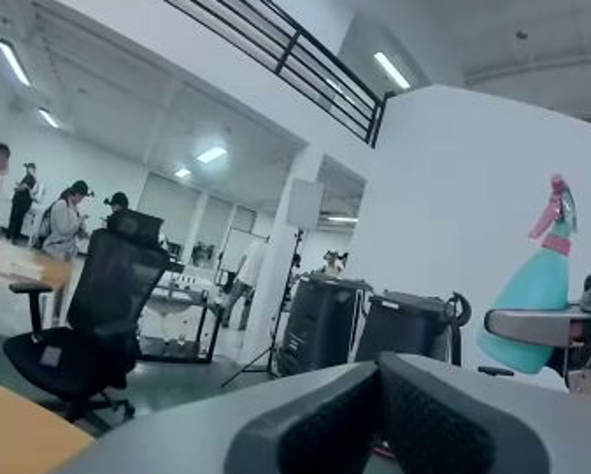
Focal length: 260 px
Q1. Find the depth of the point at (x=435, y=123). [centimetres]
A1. Around 253.2 centimetres.

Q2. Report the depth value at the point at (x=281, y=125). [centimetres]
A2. Around 243.2 centimetres.

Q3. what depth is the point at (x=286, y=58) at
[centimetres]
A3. Around 252.4 centimetres.

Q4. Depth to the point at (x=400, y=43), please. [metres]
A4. Around 3.364 metres.

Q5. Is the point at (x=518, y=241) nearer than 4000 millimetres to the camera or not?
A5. Yes.

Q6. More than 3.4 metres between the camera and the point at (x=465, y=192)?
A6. No.

